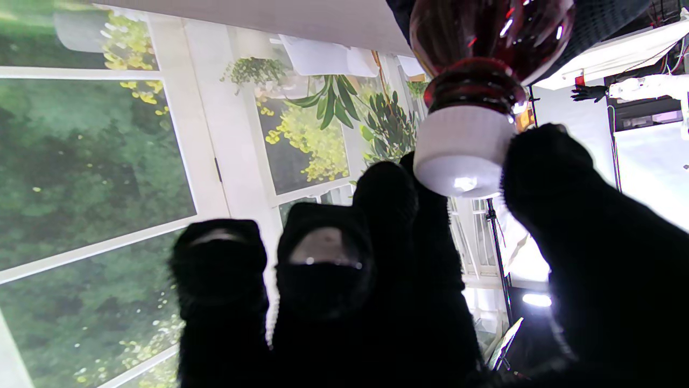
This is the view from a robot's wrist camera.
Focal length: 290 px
Operator: How far is the point at [335, 157] from me, looking through this camera?
Robot: The point at [335, 157] sits about 0.652 metres away.
Operator: How far is the point at [141, 273] from me, looking through this camera?
Robot: The point at [141, 273] sits about 0.383 metres away.
Operator: How far is the point at [108, 206] from me, looking through this camera?
Robot: The point at [108, 206] sits about 0.361 metres away.
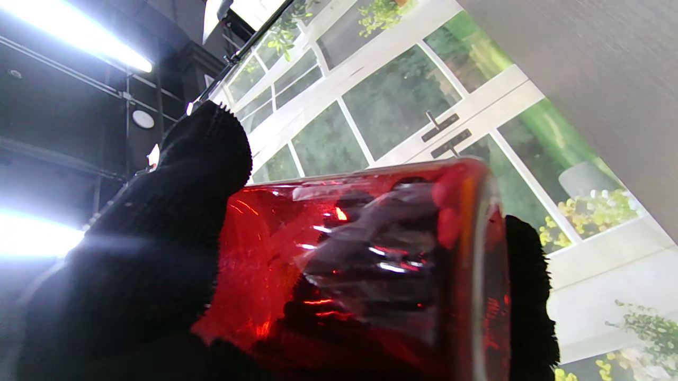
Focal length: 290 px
Operator: How far is the point at [631, 258] from me, looking through this camera?
Robot: The point at [631, 258] sits about 0.360 metres away.
Operator: How far is the point at [30, 24] from me, looking through this camera?
Robot: The point at [30, 24] sits about 2.505 metres away.
Operator: How far is the point at [372, 102] from me, looking through this camera?
Robot: The point at [372, 102] sits about 0.648 metres away.
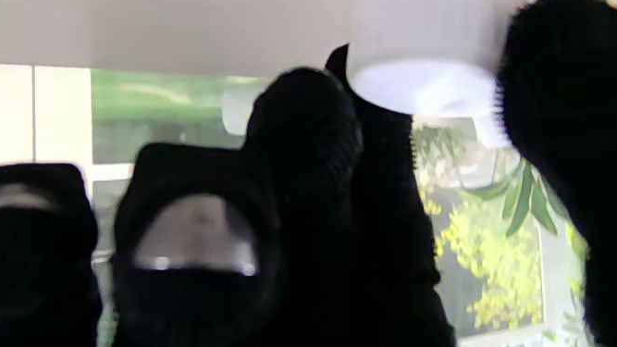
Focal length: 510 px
Operator: How far is the point at [227, 6] from me, looking through this camera?
Robot: The point at [227, 6] sits about 0.256 metres away.
Operator: How far is the point at [495, 223] from me, looking through this camera?
Robot: The point at [495, 223] sits about 0.646 metres away.
Operator: How far is the point at [495, 284] from me, looking through this camera?
Robot: The point at [495, 284] sits about 0.648 metres away.
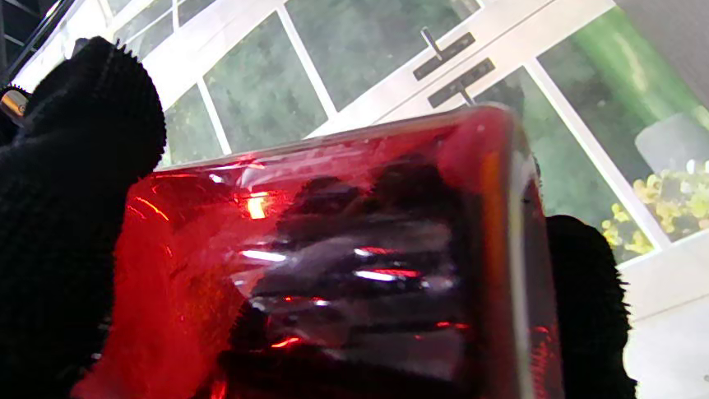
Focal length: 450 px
Operator: How far is the point at [440, 51] from me, looking through this camera?
Robot: The point at [440, 51] sits about 0.534 metres away.
Operator: How far is the point at [186, 136] from me, looking through this camera?
Robot: The point at [186, 136] sits about 0.700 metres away.
Operator: How far is the point at [302, 33] from me, looking through this camera?
Robot: The point at [302, 33] sits about 0.631 metres away.
